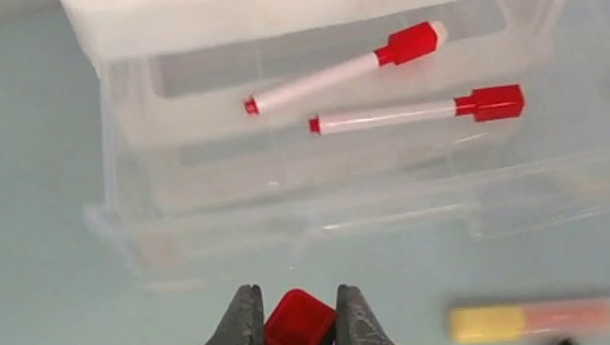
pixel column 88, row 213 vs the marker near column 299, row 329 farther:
pixel column 88, row 213
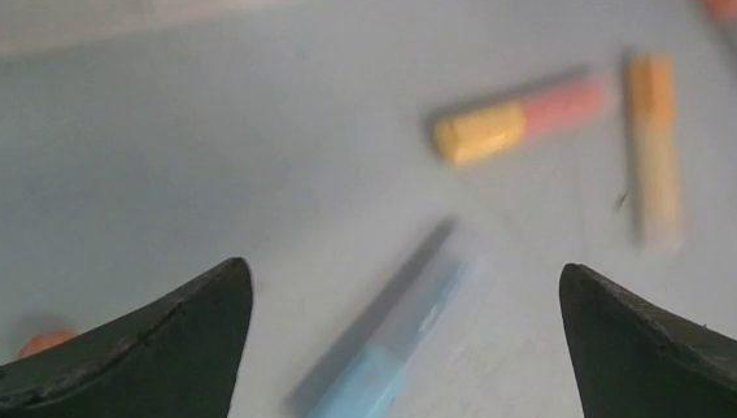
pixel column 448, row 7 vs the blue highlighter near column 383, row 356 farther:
pixel column 448, row 7
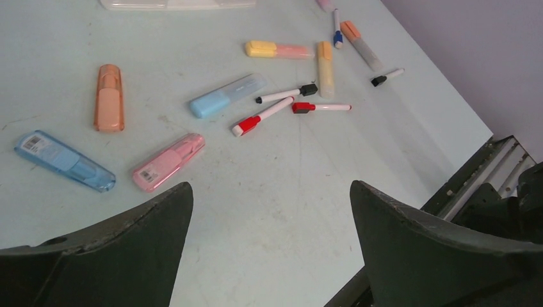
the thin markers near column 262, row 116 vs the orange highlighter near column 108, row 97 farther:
the thin markers
